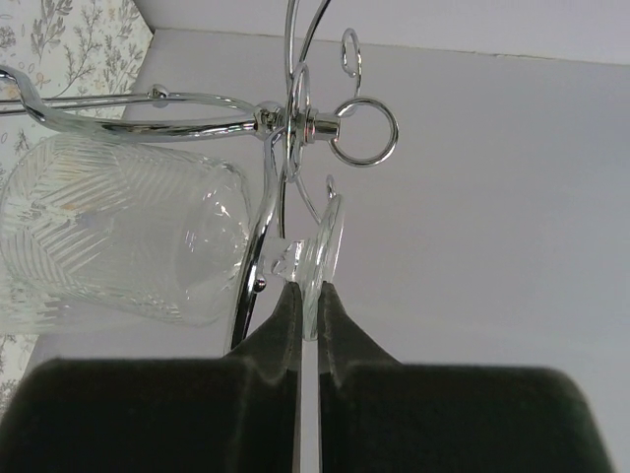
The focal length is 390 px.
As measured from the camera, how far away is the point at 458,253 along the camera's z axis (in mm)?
479

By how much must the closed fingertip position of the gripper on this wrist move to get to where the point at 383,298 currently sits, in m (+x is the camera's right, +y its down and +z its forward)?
(0.084, 0.050, 0.320)

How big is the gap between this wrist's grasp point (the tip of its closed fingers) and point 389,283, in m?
0.34

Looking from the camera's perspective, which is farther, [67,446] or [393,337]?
[393,337]

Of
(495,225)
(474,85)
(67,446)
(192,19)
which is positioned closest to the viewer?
(67,446)

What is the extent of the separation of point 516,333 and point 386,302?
155mm

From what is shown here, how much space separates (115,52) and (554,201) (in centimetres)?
60.8

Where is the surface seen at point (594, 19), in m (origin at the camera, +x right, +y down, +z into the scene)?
(0.350, -0.278, 0.481)

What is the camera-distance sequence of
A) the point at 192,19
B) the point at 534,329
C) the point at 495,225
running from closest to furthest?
the point at 534,329
the point at 495,225
the point at 192,19

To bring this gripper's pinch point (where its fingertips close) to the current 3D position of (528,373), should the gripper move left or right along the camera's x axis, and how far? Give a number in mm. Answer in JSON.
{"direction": "right", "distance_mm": 20}

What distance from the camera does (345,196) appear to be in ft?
1.66

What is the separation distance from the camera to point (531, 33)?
1.671 ft

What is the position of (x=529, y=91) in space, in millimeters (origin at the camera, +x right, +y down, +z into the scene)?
(297, -207, 531)

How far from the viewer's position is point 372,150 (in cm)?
52.2

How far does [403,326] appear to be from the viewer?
0.46 metres

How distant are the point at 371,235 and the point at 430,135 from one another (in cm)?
16.3

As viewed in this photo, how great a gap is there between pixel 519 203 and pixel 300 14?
39.5cm

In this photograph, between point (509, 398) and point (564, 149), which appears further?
point (564, 149)

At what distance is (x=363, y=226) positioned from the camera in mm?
494

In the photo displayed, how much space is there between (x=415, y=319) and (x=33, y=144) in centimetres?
46.8

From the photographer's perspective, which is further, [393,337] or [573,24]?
[573,24]

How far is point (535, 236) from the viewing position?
1.573 feet

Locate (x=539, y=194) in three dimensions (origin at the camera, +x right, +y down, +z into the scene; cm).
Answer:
(28.9, -5.9, 49.3)

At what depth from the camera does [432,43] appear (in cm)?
54.9

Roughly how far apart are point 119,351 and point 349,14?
0.53 metres

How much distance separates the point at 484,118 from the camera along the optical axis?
0.52 meters

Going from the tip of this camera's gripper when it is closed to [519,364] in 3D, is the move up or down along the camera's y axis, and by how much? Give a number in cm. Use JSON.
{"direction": "down", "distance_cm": 12.2}
